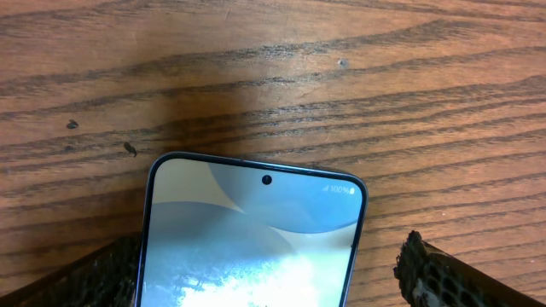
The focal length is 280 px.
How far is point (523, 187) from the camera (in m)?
0.122
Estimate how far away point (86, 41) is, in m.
0.085
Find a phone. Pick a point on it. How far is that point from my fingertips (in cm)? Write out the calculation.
Where the fingertips would meet: at (270, 252), depth ≈ 9.5 cm
Phone: at (252, 226), depth ≈ 10.1 cm
Forward = object depth - fingertip depth = 10.1 - 9.5 = 0.6 cm
Right of the fingertips ≈ -0.7 cm
Down from the fingertips ≈ -0.7 cm
Distance = √(forward² + right² + down²) = √(0.6² + (-0.7)² + (-0.7)²) = 1.2 cm
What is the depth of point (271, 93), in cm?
9.7
